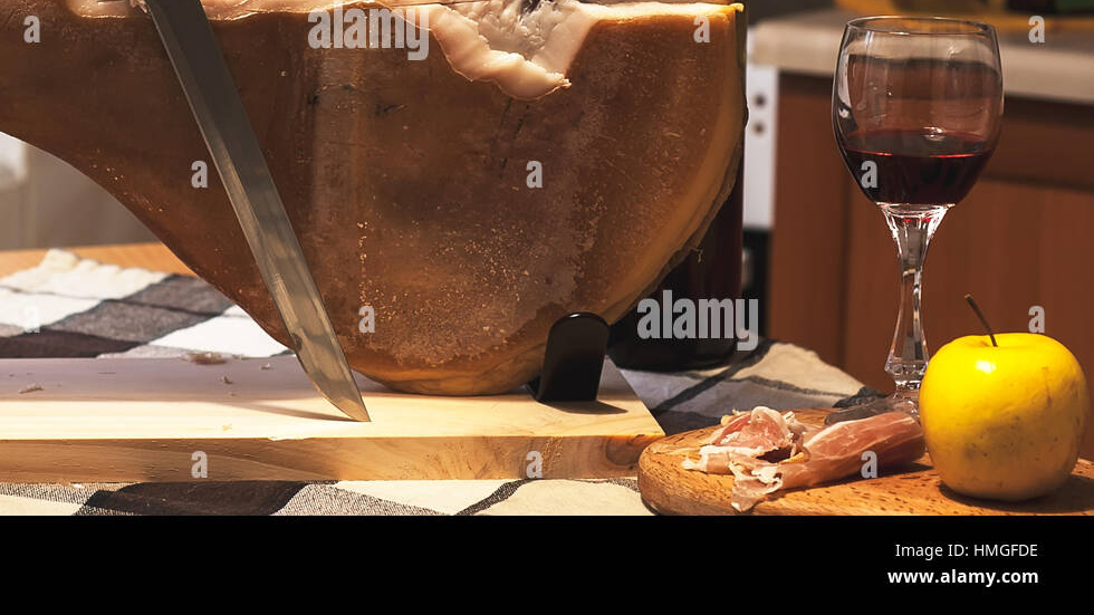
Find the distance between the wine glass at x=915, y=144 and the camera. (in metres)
1.022
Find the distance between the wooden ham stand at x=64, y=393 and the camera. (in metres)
1.089
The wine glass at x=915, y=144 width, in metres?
0.065
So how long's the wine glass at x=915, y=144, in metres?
0.161
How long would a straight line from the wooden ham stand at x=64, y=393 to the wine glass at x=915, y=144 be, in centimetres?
38.1
